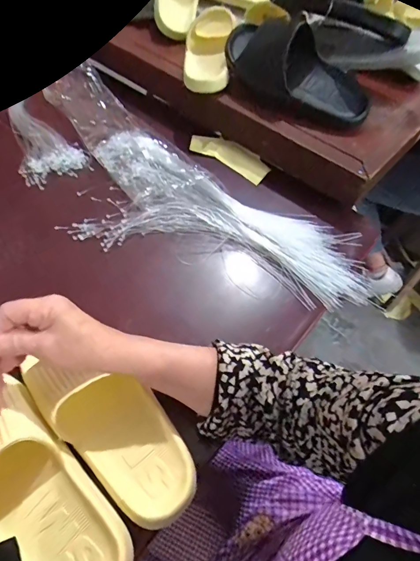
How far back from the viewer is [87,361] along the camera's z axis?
0.330 meters

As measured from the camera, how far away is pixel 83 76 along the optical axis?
74.0 cm

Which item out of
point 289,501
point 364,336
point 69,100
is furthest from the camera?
point 364,336

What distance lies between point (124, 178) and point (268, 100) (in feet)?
0.942

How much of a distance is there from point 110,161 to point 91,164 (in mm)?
35

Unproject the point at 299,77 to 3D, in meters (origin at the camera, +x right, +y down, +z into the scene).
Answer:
(0.155, -0.350, 0.604)

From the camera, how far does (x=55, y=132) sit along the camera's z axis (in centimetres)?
66.5

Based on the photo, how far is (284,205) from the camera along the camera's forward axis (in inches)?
24.18

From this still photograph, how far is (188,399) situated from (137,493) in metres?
0.101

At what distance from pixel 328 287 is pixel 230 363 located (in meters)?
0.225

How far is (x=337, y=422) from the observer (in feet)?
0.994

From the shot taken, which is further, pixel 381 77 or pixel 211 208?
pixel 381 77

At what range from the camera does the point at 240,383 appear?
34.9 centimetres

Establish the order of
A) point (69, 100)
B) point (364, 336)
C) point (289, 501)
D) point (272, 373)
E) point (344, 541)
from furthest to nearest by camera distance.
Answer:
point (364, 336) → point (69, 100) → point (289, 501) → point (272, 373) → point (344, 541)

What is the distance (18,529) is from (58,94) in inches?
29.58

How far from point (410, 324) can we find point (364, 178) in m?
1.114

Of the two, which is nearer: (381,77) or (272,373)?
(272,373)

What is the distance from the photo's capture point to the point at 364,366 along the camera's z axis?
132.6cm

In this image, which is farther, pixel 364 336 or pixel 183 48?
pixel 364 336

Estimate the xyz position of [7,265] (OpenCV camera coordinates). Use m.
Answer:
(-0.298, -0.022, 0.515)

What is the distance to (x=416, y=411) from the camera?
0.792 ft

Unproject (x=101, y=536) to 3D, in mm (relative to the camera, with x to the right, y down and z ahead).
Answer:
(-101, 238, 325)

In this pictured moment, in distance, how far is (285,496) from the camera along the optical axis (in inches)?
19.88
